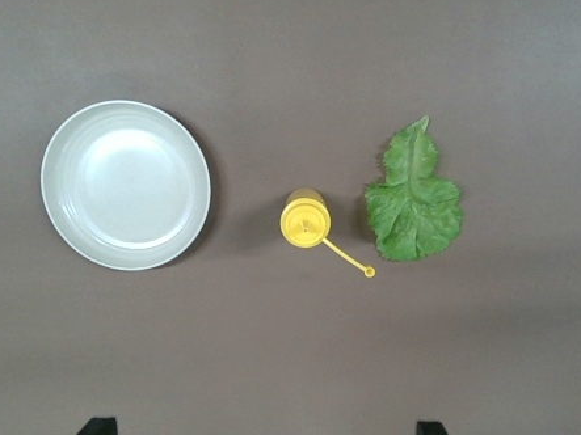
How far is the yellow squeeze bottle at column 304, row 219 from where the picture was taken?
I'd say 47.1 centimeters.
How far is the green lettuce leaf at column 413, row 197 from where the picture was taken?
I'd say 60.1 centimeters.
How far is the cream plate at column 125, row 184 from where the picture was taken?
I'd say 61.7 centimeters.
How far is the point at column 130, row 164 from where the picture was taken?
I'd say 61.3 centimeters.
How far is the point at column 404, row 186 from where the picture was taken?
I'd say 60.1 centimeters.
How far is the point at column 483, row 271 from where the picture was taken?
I'd say 62.8 centimeters.
